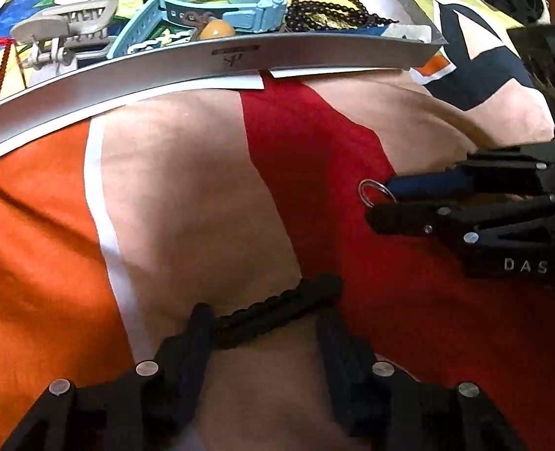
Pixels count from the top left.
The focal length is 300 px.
Query: farther from camera: the surface at <297, 238> than the surface at <472, 93>? Return a boolean.
Result: False
Query: farther from camera: the surface at <260, 321> than the surface at <460, 60>? Return a boolean.
Result: False
Query: farther from camera: the surface at <464, 97> than the surface at <248, 299>? Return a boolean.
Result: True
Query: What's the depth to the surface at <44, 189>? Answer in a sentence.
Result: The camera is 10.8 centimetres from the surface at <44, 189>.
